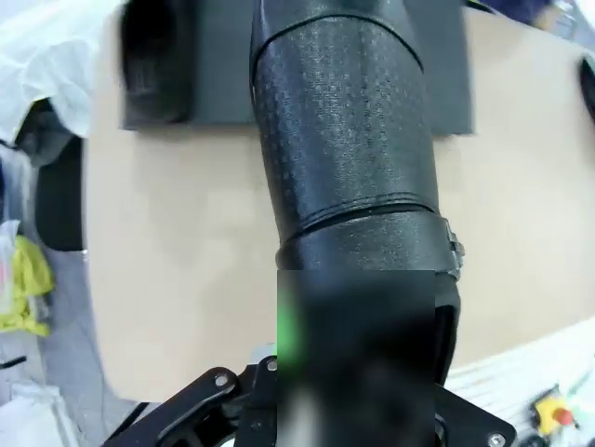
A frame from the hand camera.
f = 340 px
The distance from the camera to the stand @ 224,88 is 346 mm.
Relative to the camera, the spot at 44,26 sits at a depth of 551 mm.
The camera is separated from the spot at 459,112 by 380 mm.
